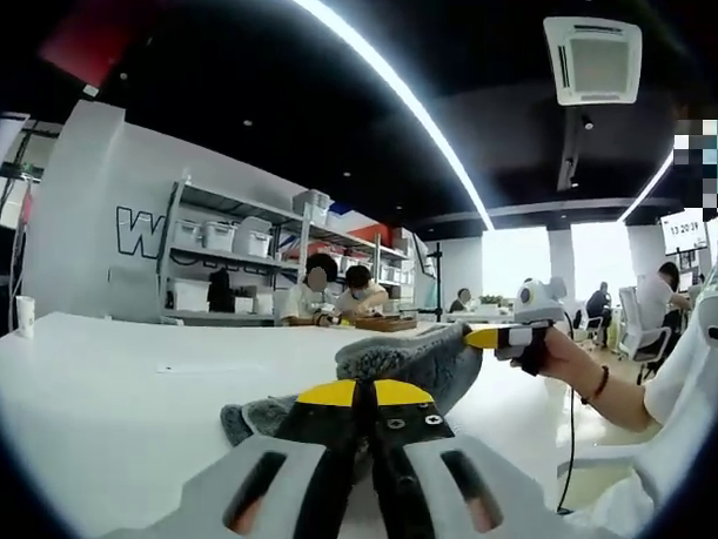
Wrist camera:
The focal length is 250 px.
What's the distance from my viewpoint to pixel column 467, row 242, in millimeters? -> 5700
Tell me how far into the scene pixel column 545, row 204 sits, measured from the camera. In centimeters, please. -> 390.0
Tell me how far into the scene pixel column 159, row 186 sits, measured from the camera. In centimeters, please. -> 193.5
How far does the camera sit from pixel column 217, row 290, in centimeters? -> 229.1
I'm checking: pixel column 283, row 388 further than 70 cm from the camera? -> No
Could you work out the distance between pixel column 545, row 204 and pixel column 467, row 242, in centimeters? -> 224.5
